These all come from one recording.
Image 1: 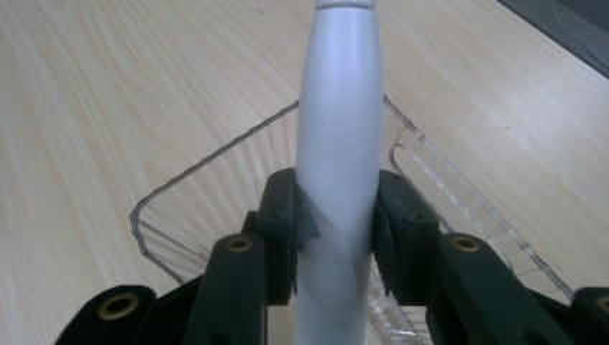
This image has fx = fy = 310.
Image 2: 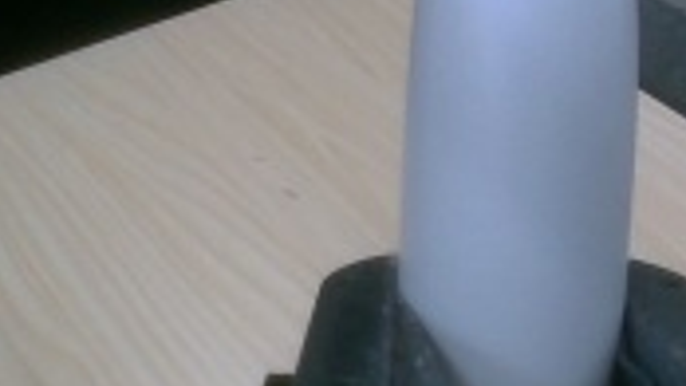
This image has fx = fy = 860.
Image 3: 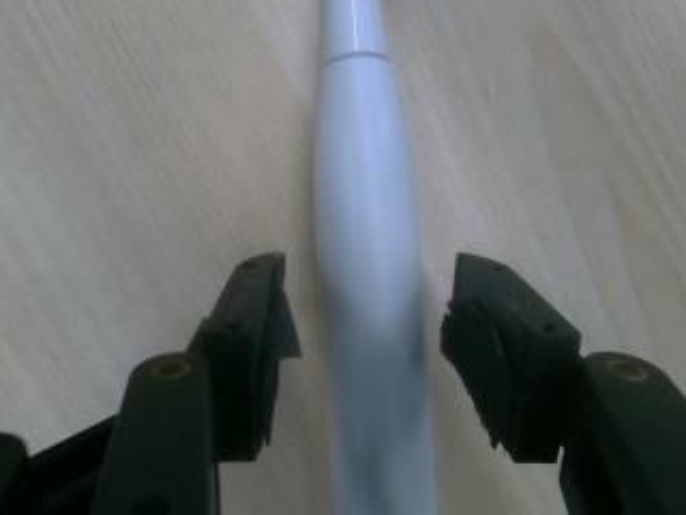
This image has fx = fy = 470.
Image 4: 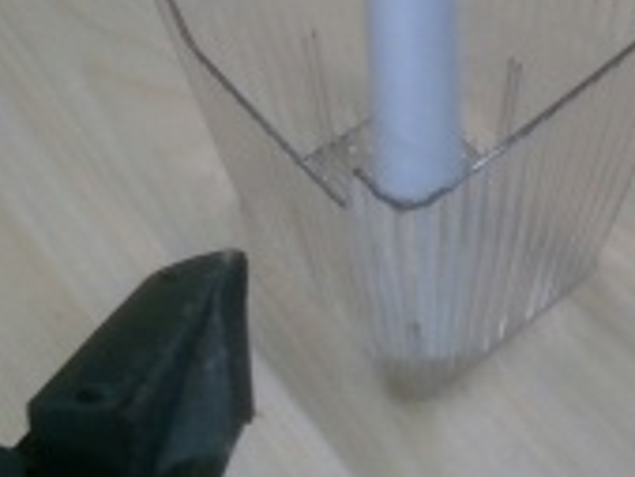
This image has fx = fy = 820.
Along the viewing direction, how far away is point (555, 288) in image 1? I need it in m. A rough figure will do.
Somewhere near 0.19 metres.

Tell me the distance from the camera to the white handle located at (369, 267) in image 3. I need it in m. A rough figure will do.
It's about 0.11 metres away.

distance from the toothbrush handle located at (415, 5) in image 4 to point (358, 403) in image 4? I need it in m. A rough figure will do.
It's about 0.11 metres.

